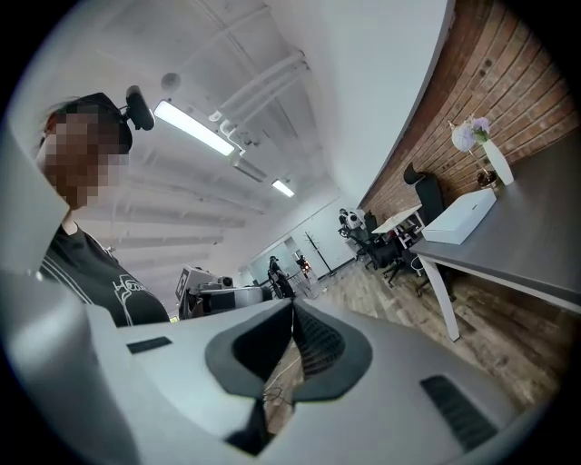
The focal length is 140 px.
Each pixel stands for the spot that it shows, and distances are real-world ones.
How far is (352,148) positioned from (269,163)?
4.971ft

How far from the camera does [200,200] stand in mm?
2975

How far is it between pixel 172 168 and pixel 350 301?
13.012 ft

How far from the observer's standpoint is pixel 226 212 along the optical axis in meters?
4.311

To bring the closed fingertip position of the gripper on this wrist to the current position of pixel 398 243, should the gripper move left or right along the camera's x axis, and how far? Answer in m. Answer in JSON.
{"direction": "right", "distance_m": 1.429}

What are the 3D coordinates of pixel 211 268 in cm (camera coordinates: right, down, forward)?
(-383.4, 171.6, 576.8)

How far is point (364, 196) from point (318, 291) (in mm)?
2811

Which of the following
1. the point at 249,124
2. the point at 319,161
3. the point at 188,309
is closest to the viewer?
the point at 188,309

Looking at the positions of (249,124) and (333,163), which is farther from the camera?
(333,163)

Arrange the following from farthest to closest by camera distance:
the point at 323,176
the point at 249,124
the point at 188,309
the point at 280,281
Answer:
1. the point at 323,176
2. the point at 280,281
3. the point at 249,124
4. the point at 188,309

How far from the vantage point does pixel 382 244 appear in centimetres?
224.2

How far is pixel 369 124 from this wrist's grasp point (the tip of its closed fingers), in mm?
1782

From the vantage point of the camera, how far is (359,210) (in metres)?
4.264

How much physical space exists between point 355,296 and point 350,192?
2.837 m

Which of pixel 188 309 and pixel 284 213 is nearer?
pixel 188 309

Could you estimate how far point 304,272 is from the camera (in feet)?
16.215

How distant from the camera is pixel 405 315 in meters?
1.010

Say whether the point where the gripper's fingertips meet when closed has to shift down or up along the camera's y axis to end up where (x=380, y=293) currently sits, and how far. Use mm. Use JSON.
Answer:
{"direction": "down", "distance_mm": 846}

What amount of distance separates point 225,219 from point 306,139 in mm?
3763

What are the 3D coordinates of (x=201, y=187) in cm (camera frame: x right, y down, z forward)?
(-208.2, -101.6, 273.0)

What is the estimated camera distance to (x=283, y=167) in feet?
9.544

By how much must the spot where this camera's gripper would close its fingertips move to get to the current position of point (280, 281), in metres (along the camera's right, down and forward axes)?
(-0.278, 1.154, 3.069)

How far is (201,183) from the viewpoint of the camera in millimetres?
2638

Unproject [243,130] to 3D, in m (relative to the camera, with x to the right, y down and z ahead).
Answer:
(-0.830, -1.719, 1.938)

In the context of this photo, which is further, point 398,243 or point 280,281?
point 280,281

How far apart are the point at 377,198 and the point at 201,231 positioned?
5311 millimetres

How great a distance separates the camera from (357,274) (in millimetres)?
3055
